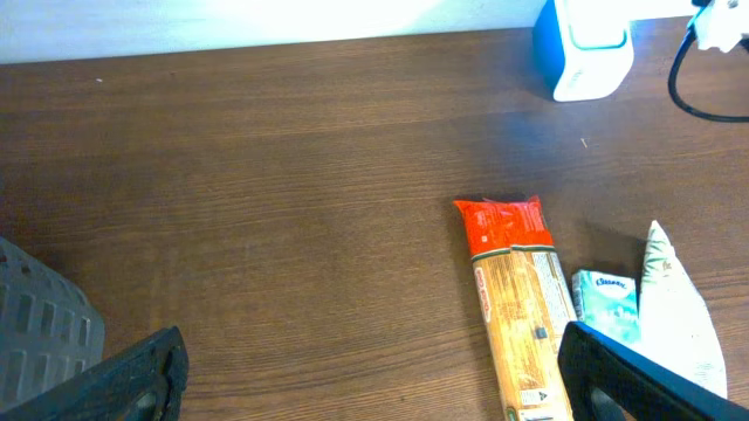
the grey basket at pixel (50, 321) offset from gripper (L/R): Left: 22cm.
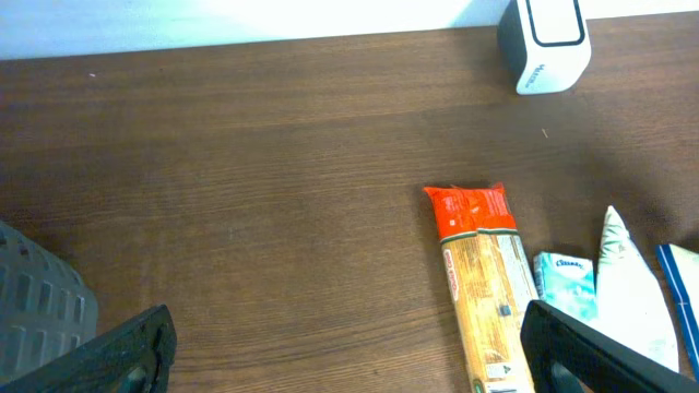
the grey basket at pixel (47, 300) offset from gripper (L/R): Left: 22cm.
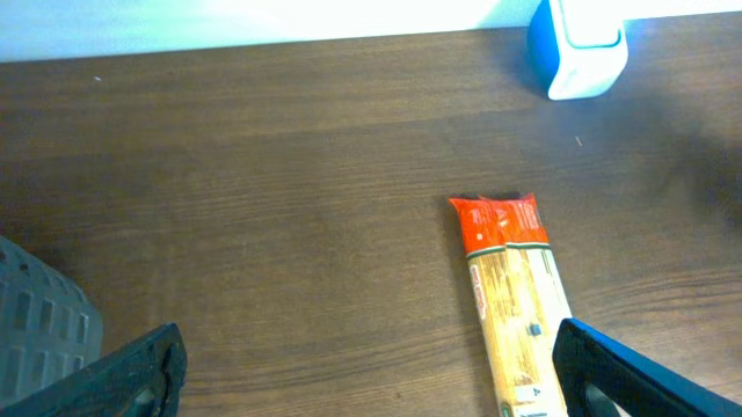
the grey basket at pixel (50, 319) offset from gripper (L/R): Left: 22cm.
